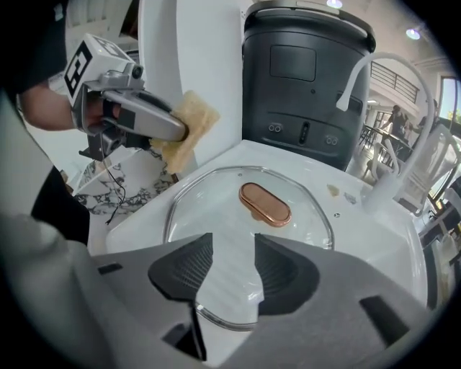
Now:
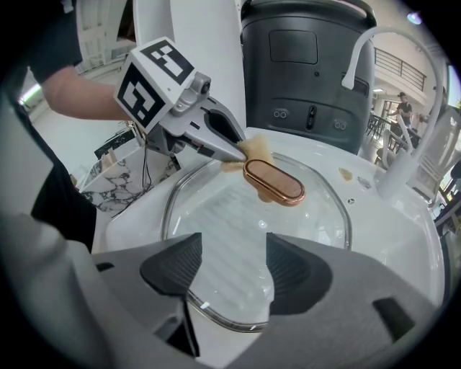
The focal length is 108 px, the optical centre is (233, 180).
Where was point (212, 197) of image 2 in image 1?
[208, 209]
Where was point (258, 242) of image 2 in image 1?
[250, 252]
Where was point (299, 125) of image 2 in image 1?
[292, 139]
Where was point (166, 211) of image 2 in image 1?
[165, 223]
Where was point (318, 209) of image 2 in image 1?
[304, 223]
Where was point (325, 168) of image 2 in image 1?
[313, 184]
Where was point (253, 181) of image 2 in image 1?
[247, 204]
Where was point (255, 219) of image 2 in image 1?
[246, 230]
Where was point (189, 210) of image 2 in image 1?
[186, 221]
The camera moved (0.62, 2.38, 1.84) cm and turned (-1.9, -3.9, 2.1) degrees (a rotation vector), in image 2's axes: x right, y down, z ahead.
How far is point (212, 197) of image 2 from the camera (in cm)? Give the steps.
Match in image 1: (208, 209)
Lens distortion: small
Corrected for the turn = (208, 209) rotated by (1.9, 3.9, -2.1) degrees = (217, 206)
Disparity in y = 206 - 197 = 9 px, too small to triangulate
Depth ≈ 21.2 cm
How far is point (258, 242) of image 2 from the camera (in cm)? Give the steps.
Match in image 1: (250, 252)
Lens distortion: too large to triangulate
Depth ≈ 15.3 cm
